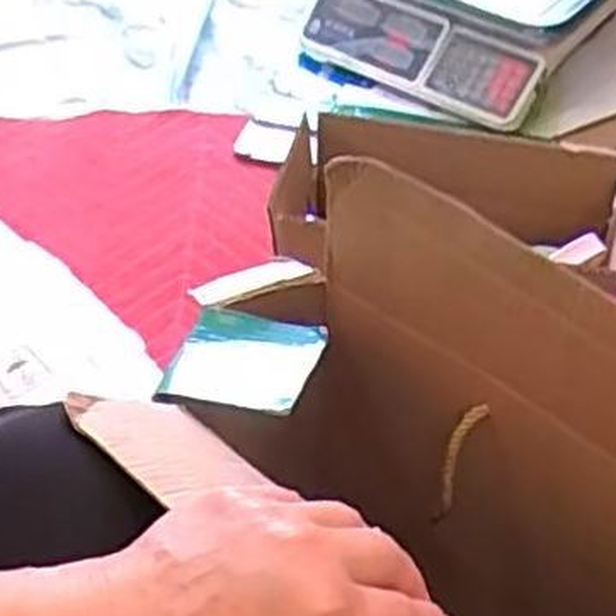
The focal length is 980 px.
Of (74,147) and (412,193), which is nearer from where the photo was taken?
(412,193)

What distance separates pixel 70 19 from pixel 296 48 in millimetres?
392

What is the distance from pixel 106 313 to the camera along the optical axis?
1031 millimetres

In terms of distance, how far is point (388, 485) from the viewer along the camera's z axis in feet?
2.035

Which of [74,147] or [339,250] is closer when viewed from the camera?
[339,250]

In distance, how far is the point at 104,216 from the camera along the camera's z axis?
1.141 meters

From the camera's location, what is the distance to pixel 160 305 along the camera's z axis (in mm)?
1052

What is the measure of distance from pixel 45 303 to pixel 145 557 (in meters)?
0.760

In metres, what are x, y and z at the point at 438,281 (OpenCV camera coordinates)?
(0.065, -0.013, 0.492)

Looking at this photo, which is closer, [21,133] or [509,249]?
[509,249]

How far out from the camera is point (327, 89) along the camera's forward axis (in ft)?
4.437

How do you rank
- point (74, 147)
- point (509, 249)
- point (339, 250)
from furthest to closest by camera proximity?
point (74, 147)
point (339, 250)
point (509, 249)

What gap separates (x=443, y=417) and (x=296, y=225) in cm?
26.8

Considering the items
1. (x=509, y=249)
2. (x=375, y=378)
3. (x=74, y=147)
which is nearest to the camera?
(x=509, y=249)

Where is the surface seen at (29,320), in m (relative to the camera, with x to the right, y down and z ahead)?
(-0.294, 0.014, 1.027)

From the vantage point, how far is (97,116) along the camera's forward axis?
1260 mm

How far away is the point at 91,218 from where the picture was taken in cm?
114.1

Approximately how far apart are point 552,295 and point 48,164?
0.879 meters

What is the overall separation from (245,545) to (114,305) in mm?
769

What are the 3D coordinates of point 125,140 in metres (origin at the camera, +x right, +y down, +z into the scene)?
(-0.227, -0.207, 1.230)

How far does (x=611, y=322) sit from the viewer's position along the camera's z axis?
1.345 ft

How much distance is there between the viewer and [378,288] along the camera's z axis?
1.725 ft

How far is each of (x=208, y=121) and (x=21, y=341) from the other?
0.414 m
